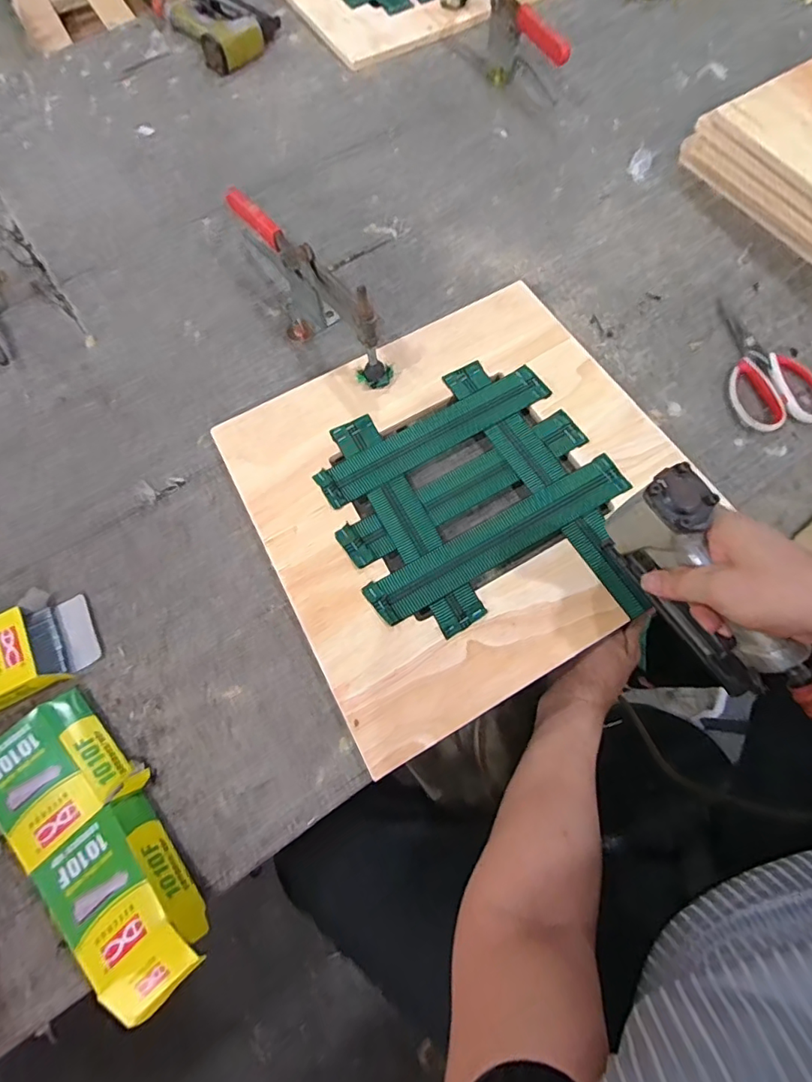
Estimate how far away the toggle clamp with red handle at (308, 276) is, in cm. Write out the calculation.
Opposite edges: (228, 191), (388, 383)
Real span ~ 28.7 cm
Span in the image = sqrt((388 - 228)**2 + (383 - 191)**2) = 250 px
Focal length ~ 520 px
Distance from the camera = focal length * real span / span in the image = 520 * 28.7 / 250 = 59.7 cm
